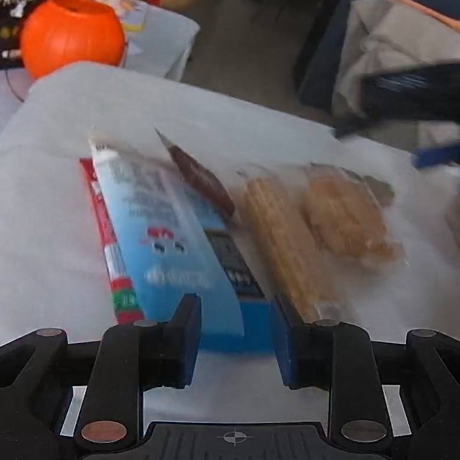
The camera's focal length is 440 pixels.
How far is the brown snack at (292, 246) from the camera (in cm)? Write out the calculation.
Physical span ≈ 3.2 cm
Endpoints: (266, 260), (313, 237)
Apparent span = √((313 − 266)² + (260 − 237)²) = 52 px
Depth = focal length × physical span ÷ apparent span = 440 × 3.2 ÷ 52 = 27.1 cm
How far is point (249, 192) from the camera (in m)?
0.287
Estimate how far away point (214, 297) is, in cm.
20.4
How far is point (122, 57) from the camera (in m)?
0.592
